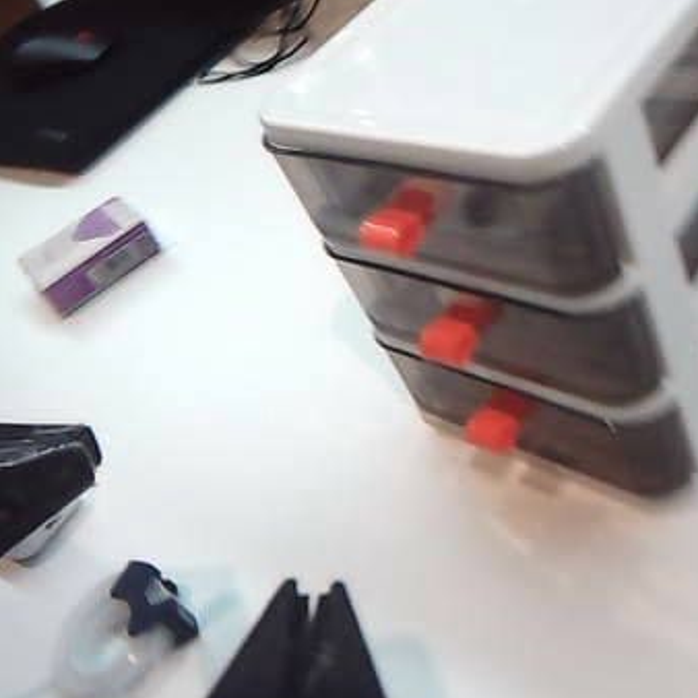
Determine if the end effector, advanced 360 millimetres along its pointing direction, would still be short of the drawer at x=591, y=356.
nope
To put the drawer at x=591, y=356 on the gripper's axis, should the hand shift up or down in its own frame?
down
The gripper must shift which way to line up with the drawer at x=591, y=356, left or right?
right
